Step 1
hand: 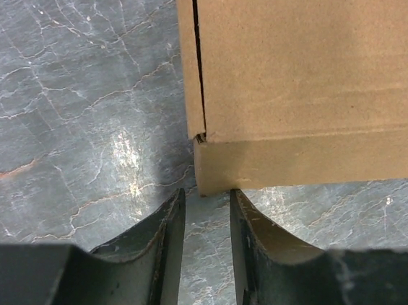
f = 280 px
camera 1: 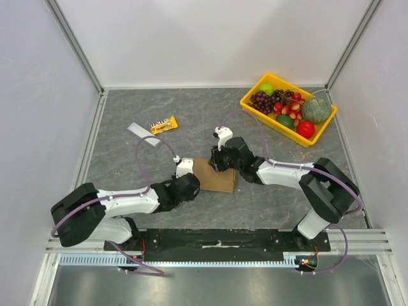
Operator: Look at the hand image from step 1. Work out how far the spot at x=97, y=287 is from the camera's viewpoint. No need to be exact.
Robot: 4 cm
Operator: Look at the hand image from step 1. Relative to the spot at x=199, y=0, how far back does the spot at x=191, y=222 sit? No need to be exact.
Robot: 6 cm
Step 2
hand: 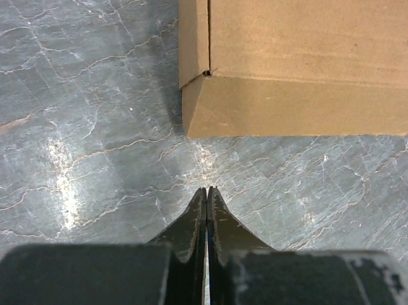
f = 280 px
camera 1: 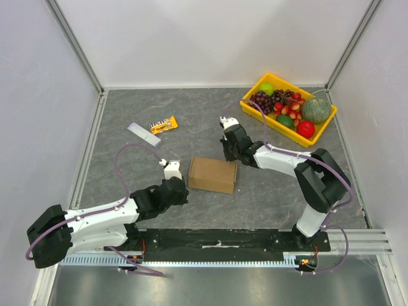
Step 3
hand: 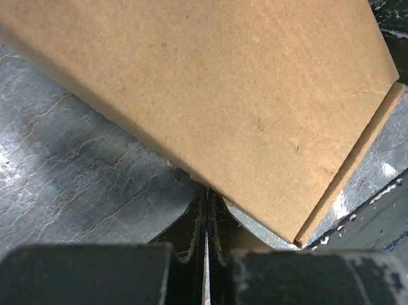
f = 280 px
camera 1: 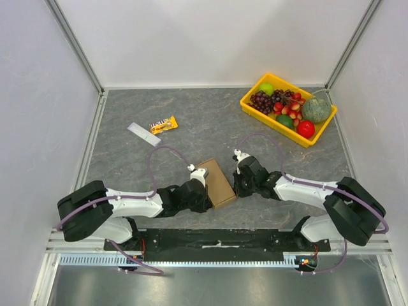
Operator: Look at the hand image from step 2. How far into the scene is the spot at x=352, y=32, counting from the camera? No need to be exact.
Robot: 15 cm
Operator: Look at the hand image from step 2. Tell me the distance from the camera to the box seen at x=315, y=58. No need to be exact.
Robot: 14 cm
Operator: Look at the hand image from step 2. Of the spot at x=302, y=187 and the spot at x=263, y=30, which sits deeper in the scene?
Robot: the spot at x=302, y=187
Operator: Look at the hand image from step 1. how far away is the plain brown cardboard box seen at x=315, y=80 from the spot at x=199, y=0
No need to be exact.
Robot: 5 cm
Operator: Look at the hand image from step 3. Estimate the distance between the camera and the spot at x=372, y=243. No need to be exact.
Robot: 24 cm
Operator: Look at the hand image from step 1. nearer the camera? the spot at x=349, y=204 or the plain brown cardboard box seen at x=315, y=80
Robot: the plain brown cardboard box seen at x=315, y=80
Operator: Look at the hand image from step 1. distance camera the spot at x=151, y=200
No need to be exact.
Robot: 15 cm
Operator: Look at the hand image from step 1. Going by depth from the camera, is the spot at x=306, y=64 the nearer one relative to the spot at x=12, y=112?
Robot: yes
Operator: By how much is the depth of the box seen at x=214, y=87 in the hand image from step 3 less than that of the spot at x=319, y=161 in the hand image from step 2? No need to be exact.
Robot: 13 cm
